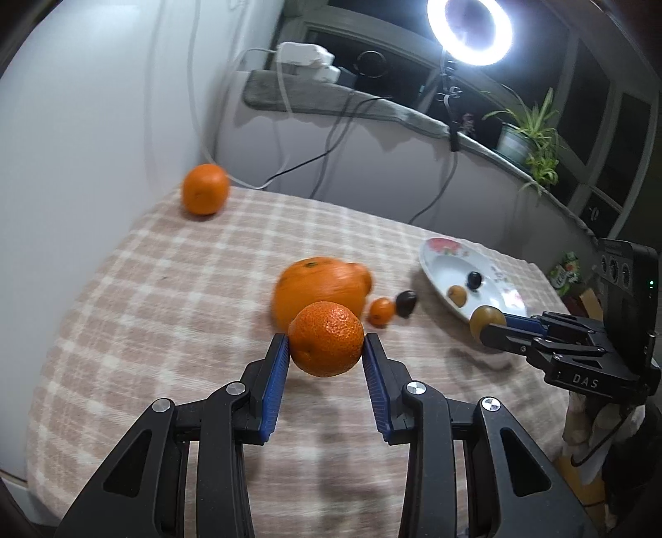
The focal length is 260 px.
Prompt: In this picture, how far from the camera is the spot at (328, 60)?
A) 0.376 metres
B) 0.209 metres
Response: A)

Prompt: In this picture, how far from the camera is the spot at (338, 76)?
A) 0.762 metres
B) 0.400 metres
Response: B)

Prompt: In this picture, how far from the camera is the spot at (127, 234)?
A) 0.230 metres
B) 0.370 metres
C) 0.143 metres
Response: A)

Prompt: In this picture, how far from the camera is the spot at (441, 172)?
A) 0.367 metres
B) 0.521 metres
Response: B)

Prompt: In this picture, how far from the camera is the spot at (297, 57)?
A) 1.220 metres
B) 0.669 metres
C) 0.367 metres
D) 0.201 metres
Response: C)

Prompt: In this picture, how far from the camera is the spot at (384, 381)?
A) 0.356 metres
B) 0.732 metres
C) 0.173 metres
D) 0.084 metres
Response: D)

